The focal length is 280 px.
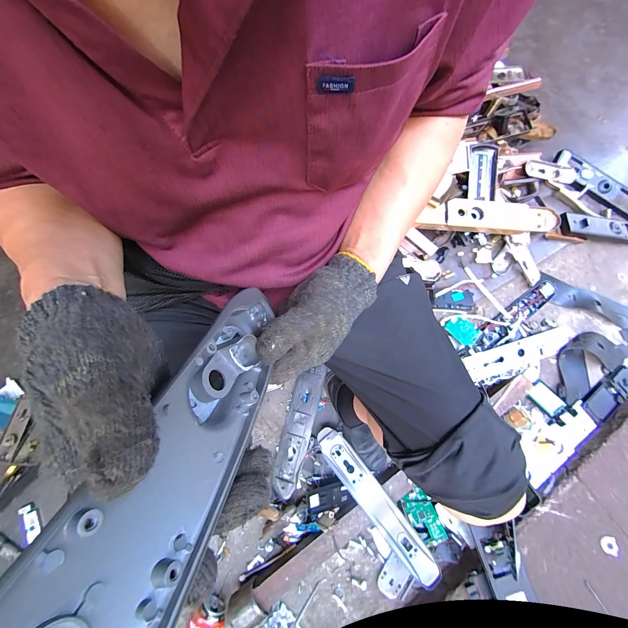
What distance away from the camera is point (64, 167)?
0.21 metres

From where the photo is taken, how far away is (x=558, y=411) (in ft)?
2.64

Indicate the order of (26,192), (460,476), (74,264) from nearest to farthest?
(74,264), (26,192), (460,476)

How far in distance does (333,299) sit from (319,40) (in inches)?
6.42

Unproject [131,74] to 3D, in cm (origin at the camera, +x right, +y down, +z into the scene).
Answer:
(-9.2, -12.1, 14.4)

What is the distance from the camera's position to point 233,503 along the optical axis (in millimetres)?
153

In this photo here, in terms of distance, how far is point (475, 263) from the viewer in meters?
0.83

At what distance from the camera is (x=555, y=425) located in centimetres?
79.3

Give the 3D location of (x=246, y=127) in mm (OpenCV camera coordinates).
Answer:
(-44, -122, 187)

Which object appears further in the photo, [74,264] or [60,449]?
[74,264]

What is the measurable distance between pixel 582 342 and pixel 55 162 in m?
1.19

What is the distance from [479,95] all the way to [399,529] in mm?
838

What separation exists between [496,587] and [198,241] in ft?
3.02

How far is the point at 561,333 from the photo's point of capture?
0.87 metres

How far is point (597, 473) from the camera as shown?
0.74 m

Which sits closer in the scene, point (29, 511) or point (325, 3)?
point (325, 3)

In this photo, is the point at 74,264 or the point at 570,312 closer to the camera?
the point at 74,264

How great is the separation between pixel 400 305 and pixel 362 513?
0.58 meters

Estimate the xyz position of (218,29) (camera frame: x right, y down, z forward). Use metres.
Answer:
(-0.040, -0.120, 0.120)

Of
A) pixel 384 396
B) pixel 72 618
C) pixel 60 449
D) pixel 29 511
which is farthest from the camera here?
pixel 29 511

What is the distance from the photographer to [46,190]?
236 mm

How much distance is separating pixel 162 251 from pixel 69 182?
89 mm

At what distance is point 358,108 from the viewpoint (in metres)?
0.18
